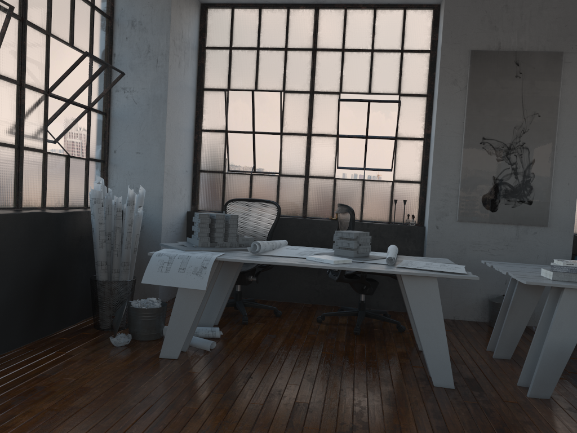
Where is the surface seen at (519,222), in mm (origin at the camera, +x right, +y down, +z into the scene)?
(2223, -72, 4812)

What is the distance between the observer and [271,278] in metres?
5.36

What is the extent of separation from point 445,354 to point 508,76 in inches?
119

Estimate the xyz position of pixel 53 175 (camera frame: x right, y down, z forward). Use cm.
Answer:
(-190, -44, 403)

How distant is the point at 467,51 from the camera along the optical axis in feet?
15.8

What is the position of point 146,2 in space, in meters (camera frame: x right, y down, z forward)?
(-1.34, -2.14, 4.69)

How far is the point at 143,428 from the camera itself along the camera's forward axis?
2.29m

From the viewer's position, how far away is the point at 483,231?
4880mm

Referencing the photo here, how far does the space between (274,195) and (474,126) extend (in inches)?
84.9

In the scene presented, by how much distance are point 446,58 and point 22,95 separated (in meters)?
3.73

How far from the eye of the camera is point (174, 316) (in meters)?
3.26

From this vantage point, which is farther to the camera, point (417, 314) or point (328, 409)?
point (417, 314)

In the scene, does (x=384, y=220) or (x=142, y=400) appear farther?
(x=384, y=220)

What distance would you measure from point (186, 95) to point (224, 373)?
321cm

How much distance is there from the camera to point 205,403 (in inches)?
103

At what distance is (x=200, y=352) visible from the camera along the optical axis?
3.45 meters

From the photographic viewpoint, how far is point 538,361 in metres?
2.96

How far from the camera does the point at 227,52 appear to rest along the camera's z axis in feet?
17.9

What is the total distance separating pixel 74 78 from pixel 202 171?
1.84 meters

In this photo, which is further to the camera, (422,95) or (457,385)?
(422,95)

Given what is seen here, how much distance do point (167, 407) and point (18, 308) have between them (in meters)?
1.44

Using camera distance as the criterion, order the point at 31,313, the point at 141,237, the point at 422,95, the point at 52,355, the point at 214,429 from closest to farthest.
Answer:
1. the point at 214,429
2. the point at 52,355
3. the point at 31,313
4. the point at 141,237
5. the point at 422,95

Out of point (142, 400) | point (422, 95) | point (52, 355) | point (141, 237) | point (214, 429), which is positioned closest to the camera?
point (214, 429)
